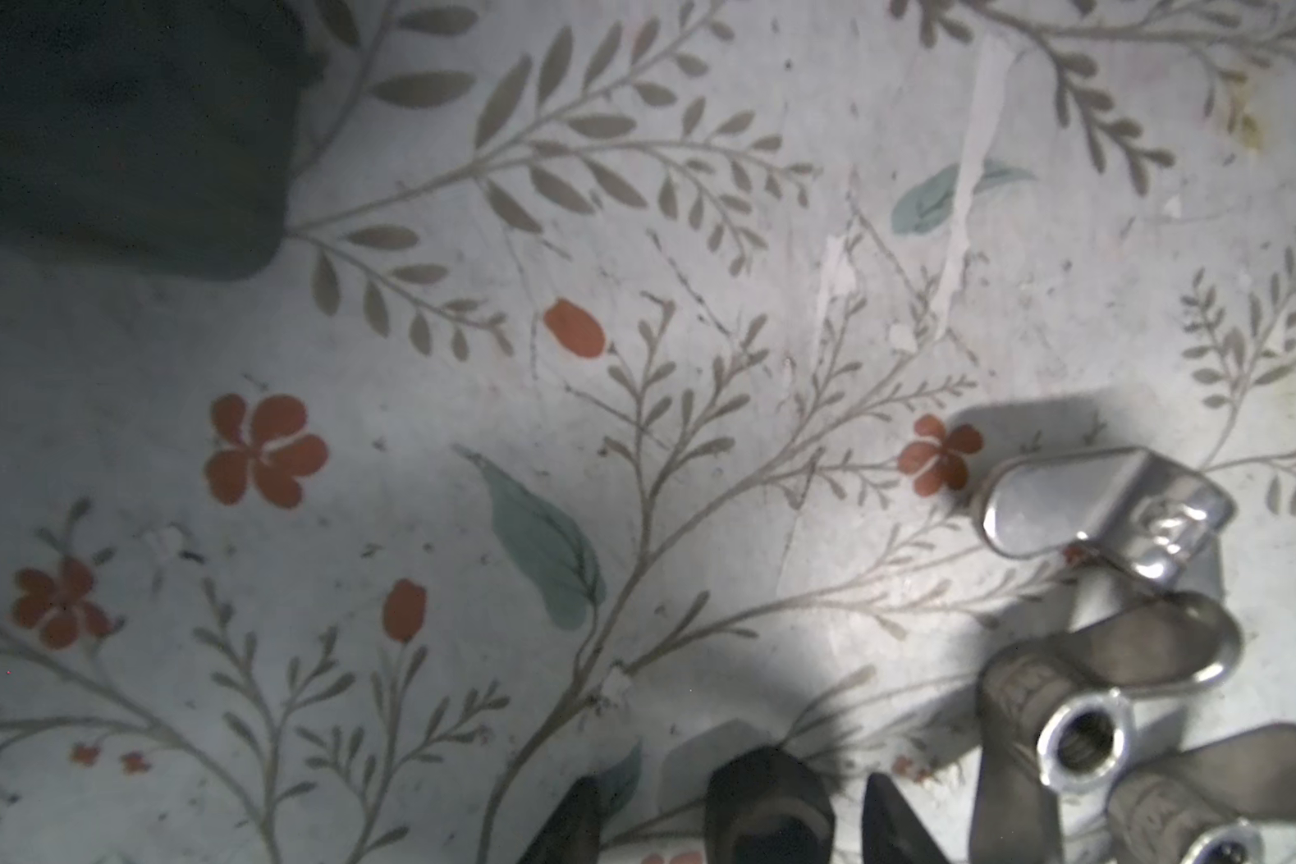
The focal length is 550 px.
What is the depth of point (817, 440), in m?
0.091
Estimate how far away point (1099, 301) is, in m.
0.094
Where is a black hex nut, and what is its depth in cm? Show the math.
Pixel: (770, 814)
Edge pixels: (705, 828), (834, 828)
Apparent size = 834 − 705 = 129 px
Actual size ≈ 2.1 cm
Distance = focal length × actual size ÷ apparent size = 550 × 2.1 ÷ 129 = 9.0 cm
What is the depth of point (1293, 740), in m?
0.096
